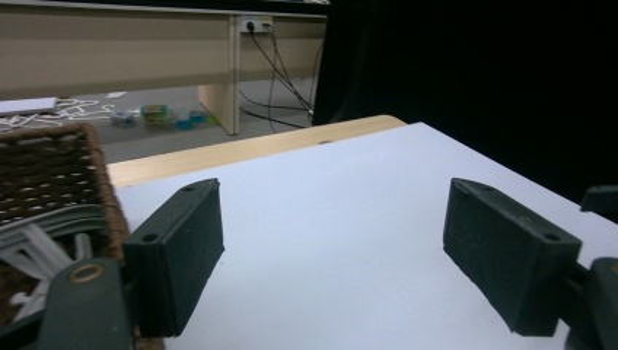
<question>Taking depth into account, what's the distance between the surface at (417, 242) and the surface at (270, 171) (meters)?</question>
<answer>Around 0.23 metres, point to point.</answer>
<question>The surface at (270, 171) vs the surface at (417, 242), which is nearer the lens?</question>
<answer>The surface at (417, 242) is closer to the camera.</answer>
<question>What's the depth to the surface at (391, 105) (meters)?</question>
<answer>It's about 1.43 metres away.</answer>
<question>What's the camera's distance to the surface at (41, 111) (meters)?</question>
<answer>Looks like 1.91 metres.</answer>
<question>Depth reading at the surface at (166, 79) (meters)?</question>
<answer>I'd estimate 1.59 metres.</answer>
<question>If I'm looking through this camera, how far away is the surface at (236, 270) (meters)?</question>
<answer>It's roughly 0.33 metres from the lens.</answer>
